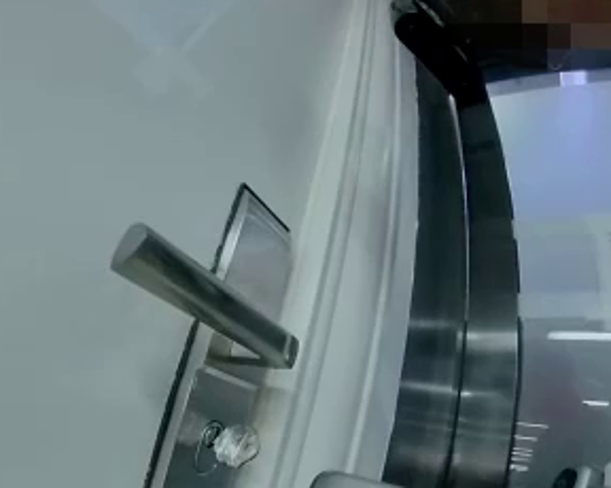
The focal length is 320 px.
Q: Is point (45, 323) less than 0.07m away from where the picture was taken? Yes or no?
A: no
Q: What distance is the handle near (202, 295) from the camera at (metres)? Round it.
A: Roughly 0.14m from the viewpoint.
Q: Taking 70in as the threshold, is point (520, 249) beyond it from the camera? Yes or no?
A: no
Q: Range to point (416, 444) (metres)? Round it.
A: I'd say 0.46m.
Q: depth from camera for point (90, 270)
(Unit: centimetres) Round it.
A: The camera is 15cm from point (90, 270).
